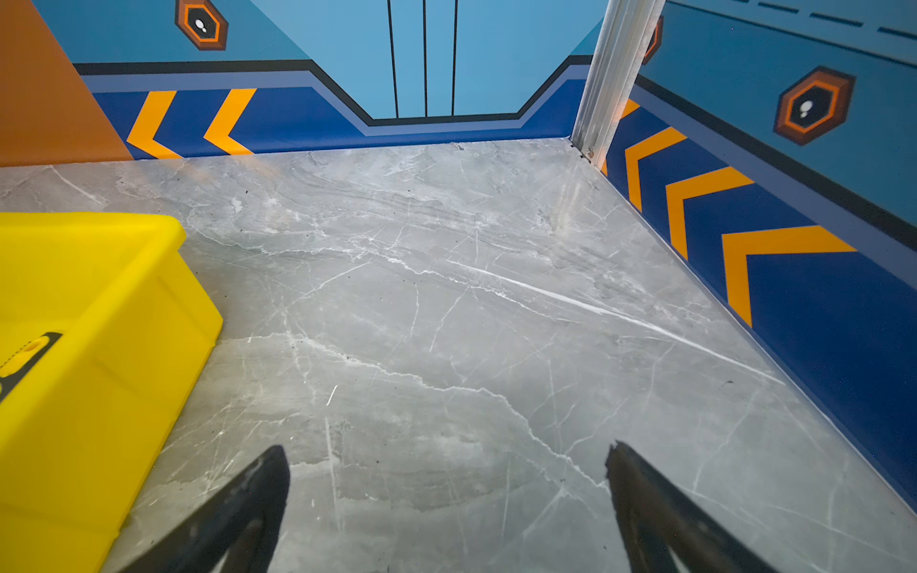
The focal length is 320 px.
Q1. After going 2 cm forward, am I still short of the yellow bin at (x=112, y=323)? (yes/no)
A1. Yes

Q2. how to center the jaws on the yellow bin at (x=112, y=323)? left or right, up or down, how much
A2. Left 13.6 cm, then up 1.3 cm

